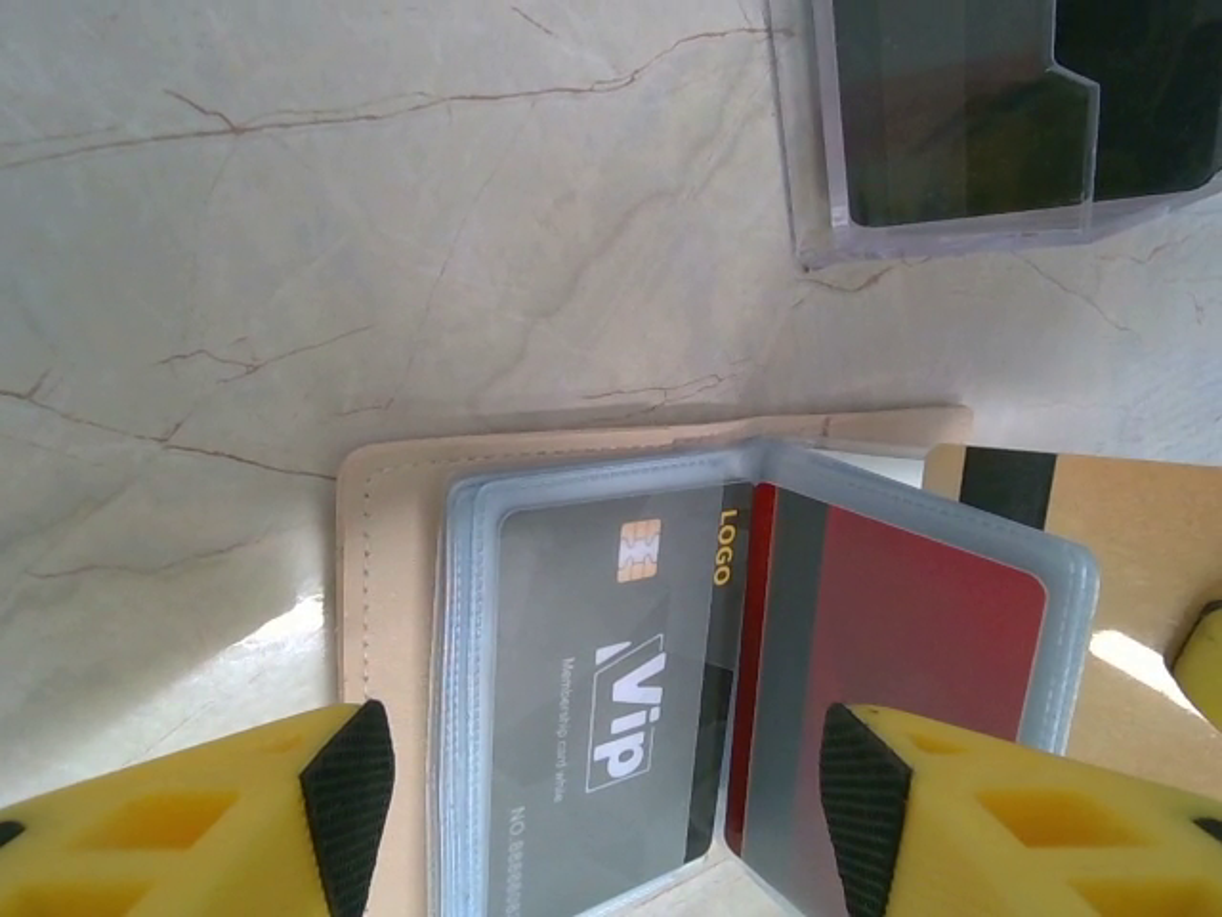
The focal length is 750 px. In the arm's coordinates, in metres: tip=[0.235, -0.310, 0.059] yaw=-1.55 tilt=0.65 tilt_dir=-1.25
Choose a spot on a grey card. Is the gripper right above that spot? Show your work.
Grey card: at (592, 669)
Going straight down, the gripper lands at: (475, 632)
Offset right in the image ≈ 0.021 m
Offset up in the image ≈ -0.012 m
Image right, in the arm's axes = (cos(yaw), sin(yaw)) = (cos(-1.55), sin(-1.55)) = (0.021, -1.000)
Image up, in the arm's axes = (-sin(yaw), cos(yaw)) = (1.000, 0.021)
Move = offset right × image right + offset up × image up = 0.021 × (0.021, -1.000) + (-0.012) × (1.000, 0.021) = (-0.012, -0.021) m
Goal = tip + move = (0.235, -0.310) + (-0.012, -0.021) = (0.223, -0.331) m
Length of the move = √((-0.012)² + (-0.021)²) = 0.024 m
Lined up (within 0.02 m)? 0.024 ≥ 0.02, so no
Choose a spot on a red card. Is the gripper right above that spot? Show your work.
Red card: at (888, 640)
Going straight down, the gripper lands at: (475, 632)
Offset right in the image ≈ 0.058 m
Offset up in the image ≈ -0.004 m
Image right, in the arm's axes = (cos(yaw), sin(yaw)) = (cos(-1.55), sin(-1.55)) = (0.021, -1.000)
Image up, in the arm's axes = (-sin(yaw), cos(yaw)) = (1.000, 0.021)
Move = offset right × image right + offset up × image up = 0.058 × (0.021, -1.000) + (-0.004) × (1.000, 0.021) = (-0.003, -0.058) m
Goal = tip + move = (0.235, -0.310) + (-0.003, -0.058) = (0.232, -0.368) m
Length of the move = √((-0.003)² + (-0.058)²) = 0.058 m
Lined up (within 0.02 m)? 0.058 ≥ 0.02, so no
